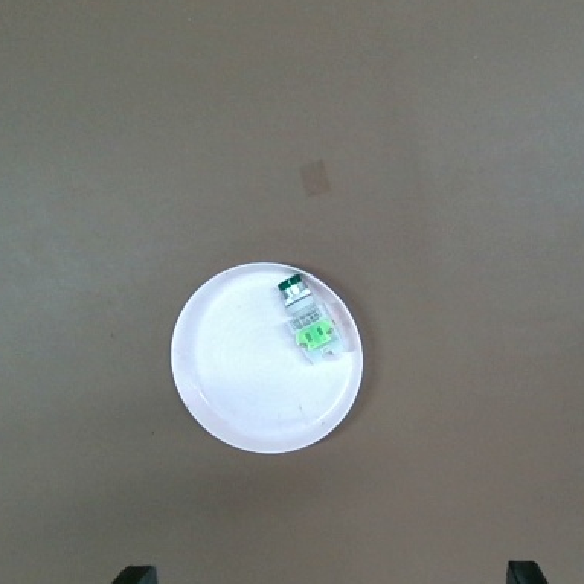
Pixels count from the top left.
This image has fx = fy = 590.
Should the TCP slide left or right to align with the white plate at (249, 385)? left
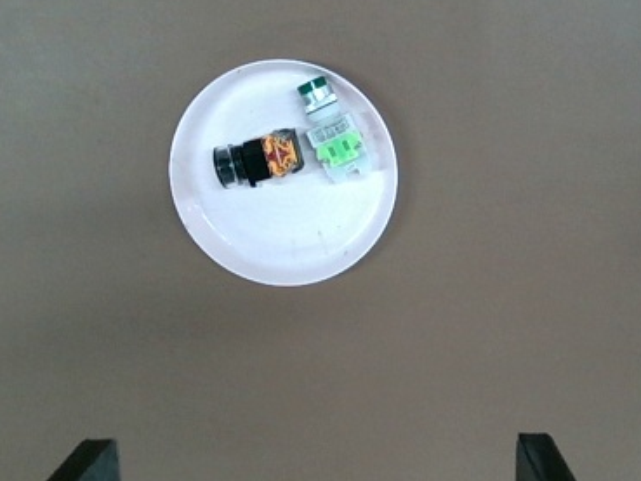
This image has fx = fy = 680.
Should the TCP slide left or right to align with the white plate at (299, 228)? left
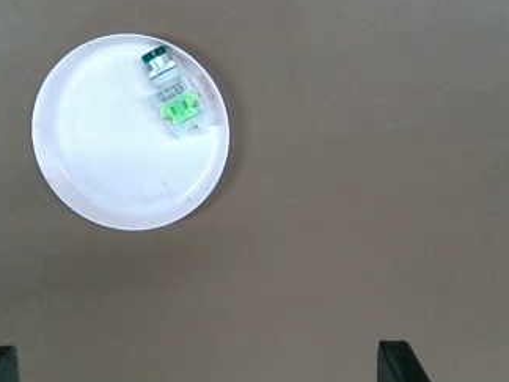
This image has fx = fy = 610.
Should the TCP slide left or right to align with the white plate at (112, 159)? left
